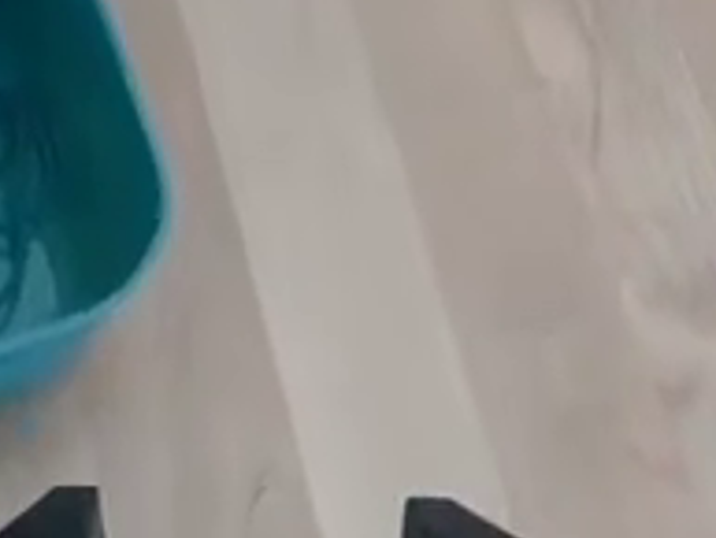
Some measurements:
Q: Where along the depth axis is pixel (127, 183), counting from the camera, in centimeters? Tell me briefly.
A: The range from the camera to pixel (127, 183) is 24.6 centimeters.
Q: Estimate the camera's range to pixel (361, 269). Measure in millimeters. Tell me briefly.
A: Looking through the camera, pixel (361, 269) is about 305 millimeters away.
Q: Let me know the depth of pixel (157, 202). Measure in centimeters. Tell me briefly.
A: In this image, the depth of pixel (157, 202) is roughly 23.0 centimeters.
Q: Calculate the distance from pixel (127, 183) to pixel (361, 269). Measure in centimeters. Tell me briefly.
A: Measured point to point, pixel (127, 183) and pixel (361, 269) are 7.8 centimeters apart.
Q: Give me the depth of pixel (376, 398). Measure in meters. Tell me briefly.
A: The estimated depth of pixel (376, 398) from the camera is 0.291 meters.
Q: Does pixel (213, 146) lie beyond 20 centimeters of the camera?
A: yes
